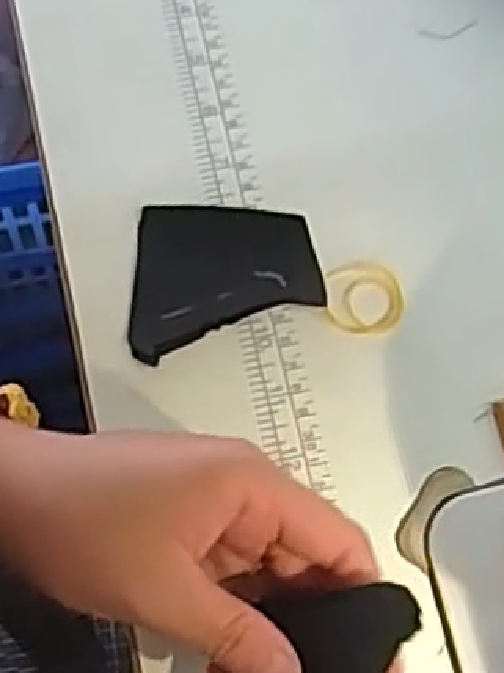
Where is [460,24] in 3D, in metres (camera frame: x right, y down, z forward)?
(0.092, -0.137, 0.461)

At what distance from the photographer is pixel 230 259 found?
407 millimetres

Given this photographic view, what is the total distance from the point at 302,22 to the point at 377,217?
0.099 m

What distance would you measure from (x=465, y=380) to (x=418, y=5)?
0.178 meters

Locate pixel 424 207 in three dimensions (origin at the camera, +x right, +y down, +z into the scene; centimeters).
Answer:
(7.2, -5.3, 42.7)

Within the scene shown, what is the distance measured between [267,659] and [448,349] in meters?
0.158

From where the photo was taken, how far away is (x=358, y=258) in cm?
41.2

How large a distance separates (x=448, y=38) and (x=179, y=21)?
118 mm

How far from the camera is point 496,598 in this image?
1.176 feet

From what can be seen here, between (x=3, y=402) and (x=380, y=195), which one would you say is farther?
(x=380, y=195)

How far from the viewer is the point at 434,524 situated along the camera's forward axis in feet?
1.224

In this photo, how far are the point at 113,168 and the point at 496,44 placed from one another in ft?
0.584

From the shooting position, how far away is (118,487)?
0.293 meters

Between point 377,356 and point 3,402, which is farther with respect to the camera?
point 377,356

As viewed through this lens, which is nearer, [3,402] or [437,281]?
[3,402]

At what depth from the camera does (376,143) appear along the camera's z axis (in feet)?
1.432

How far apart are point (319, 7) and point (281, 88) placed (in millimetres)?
44

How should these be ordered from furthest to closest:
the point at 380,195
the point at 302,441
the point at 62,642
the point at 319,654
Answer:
the point at 62,642 → the point at 380,195 → the point at 302,441 → the point at 319,654

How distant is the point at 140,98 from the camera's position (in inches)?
17.65

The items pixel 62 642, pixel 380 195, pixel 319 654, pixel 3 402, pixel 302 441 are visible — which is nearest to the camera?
pixel 319 654

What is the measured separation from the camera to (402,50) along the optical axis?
456 mm

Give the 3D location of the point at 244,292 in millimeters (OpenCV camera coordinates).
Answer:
(-3, -17, 400)

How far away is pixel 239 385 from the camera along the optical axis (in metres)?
0.389
